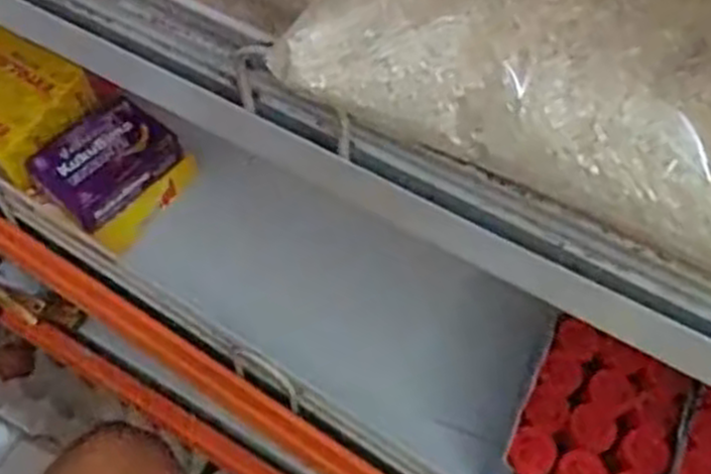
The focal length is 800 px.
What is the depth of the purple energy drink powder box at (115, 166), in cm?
54.3
